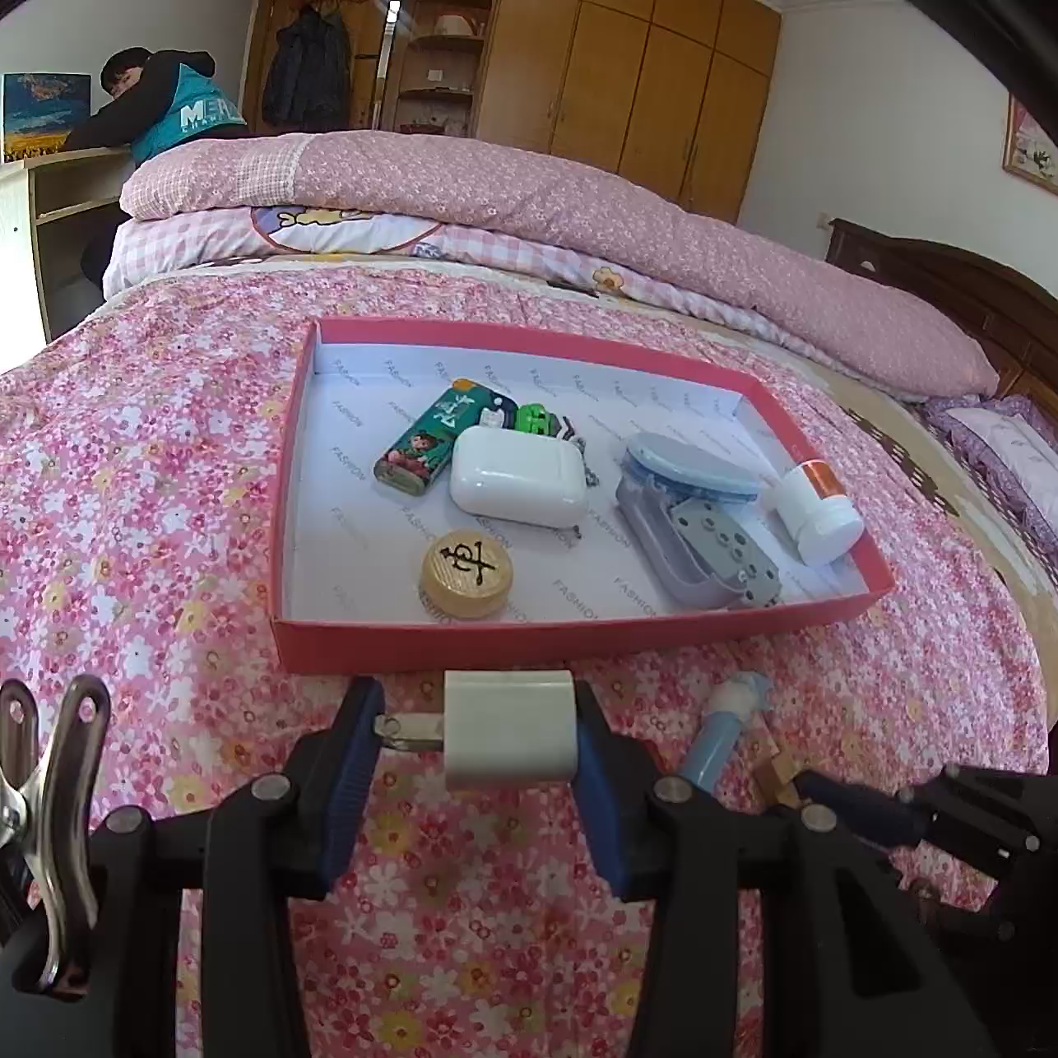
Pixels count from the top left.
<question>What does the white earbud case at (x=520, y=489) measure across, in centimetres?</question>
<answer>Maybe 5.4cm.</answer>
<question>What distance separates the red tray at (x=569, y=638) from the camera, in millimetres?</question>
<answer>Estimated at 147mm.</answer>
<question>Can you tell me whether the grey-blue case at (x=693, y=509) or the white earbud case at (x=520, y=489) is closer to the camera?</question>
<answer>Going with the white earbud case.</answer>
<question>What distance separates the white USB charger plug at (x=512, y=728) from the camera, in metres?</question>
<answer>It's 0.101m away.</answer>
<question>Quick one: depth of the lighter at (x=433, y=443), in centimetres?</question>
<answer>Depth: 20.4cm.</answer>
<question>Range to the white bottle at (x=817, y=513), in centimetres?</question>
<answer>That's 20.6cm.</answer>
